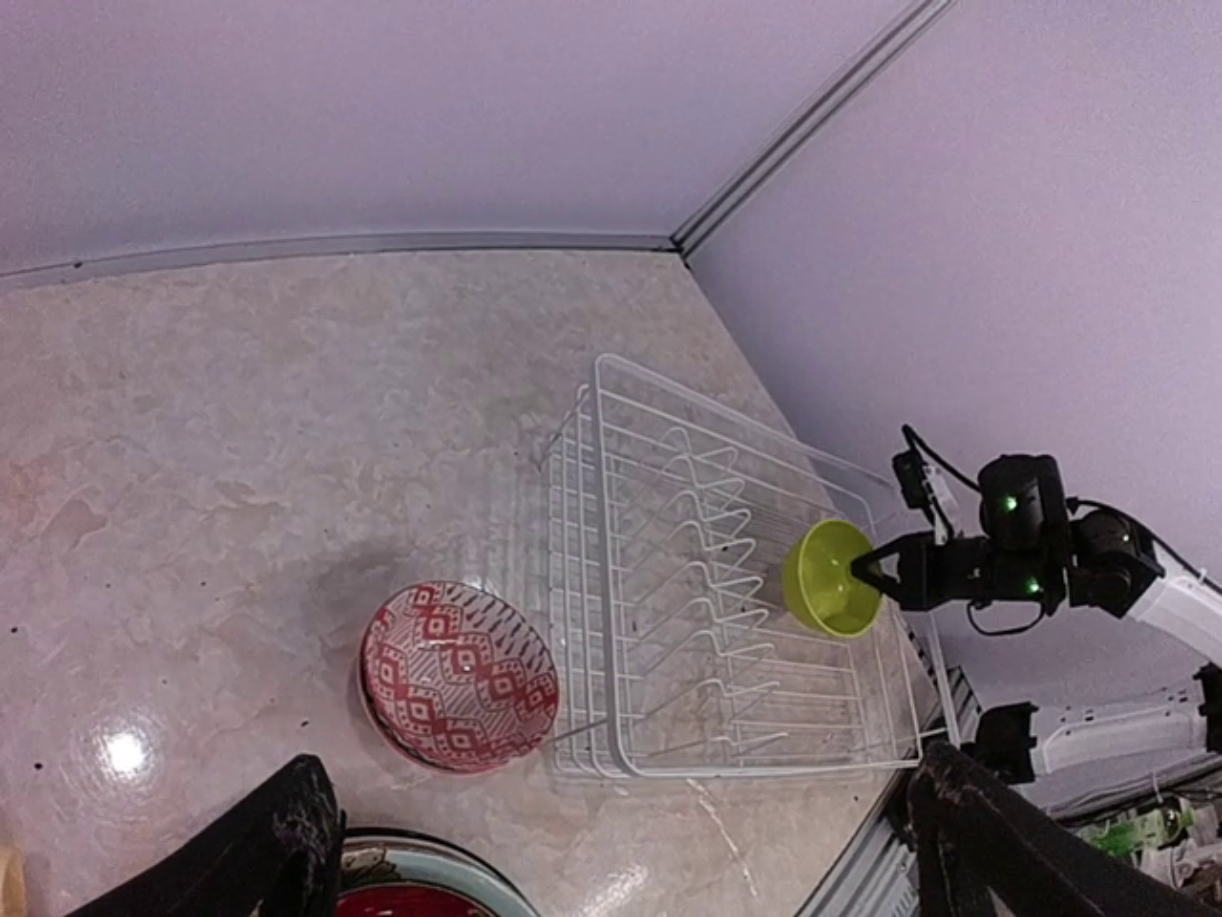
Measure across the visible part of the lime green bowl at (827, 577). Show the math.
Real span ≈ 10.8 cm
Opposite edges: (831, 520), (831, 637)
Apparent span = 637 - 520 = 117 px
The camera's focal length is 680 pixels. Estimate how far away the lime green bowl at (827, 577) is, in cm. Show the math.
Depth = focal length * real span / apparent span = 680 * 10.8 / 117 = 62.8 cm
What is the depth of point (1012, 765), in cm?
55.8
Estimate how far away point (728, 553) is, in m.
0.66
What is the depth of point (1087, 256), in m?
0.62
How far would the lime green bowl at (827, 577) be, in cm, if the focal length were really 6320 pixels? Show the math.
Depth = focal length * real span / apparent span = 6320 * 10.8 / 117 = 583.4 cm
